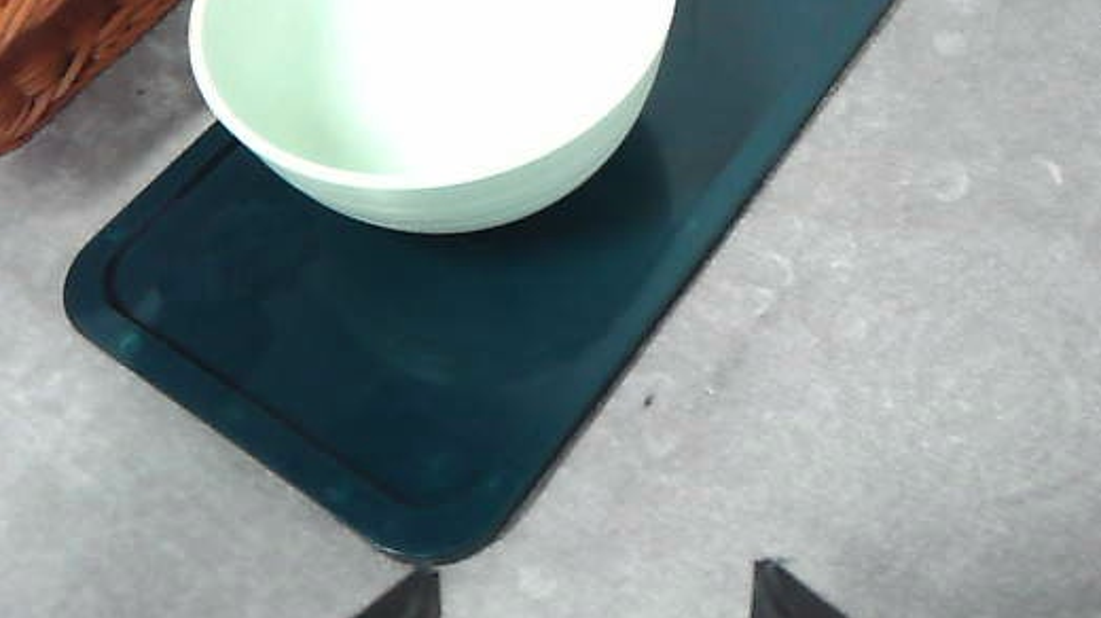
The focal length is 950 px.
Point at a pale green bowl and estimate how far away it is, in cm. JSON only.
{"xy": [437, 30], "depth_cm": 31.6}
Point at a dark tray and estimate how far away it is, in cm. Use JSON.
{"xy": [532, 348], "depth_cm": 27.7}
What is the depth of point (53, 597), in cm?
25.8
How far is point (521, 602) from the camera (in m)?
0.249
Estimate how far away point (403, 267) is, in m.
0.293
